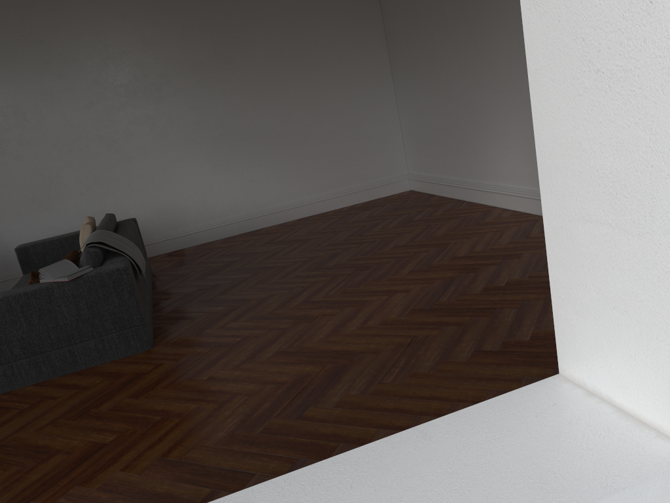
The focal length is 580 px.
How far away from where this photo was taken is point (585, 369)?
990 millimetres

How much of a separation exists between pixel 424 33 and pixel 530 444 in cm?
667

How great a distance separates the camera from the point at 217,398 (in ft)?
10.6

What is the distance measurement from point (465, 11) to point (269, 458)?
16.5 ft

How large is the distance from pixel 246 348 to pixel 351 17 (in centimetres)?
543

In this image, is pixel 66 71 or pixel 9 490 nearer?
pixel 9 490

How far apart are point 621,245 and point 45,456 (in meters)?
3.05

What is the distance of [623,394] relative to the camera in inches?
36.1

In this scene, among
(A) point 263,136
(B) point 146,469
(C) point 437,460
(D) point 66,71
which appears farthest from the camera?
(A) point 263,136

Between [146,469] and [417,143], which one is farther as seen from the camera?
[417,143]

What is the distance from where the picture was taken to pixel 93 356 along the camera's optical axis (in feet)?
13.4

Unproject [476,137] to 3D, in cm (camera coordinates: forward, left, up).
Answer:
(633, -155, 138)

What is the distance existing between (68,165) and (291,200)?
2.79m

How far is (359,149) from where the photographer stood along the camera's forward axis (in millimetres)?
8033

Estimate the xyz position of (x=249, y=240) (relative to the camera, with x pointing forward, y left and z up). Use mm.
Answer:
(7236, 1065, 301)

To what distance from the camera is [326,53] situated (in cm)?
764

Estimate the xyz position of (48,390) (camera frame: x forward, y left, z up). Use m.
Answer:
(3.84, 1.90, -0.83)

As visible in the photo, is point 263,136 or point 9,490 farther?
point 263,136

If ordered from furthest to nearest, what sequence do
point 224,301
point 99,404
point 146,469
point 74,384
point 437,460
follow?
point 224,301 > point 74,384 > point 99,404 > point 146,469 > point 437,460

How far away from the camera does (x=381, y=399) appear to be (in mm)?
2860

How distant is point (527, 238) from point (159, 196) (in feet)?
15.1

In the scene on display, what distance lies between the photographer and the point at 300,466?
246 cm

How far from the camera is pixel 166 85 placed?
23.4 ft
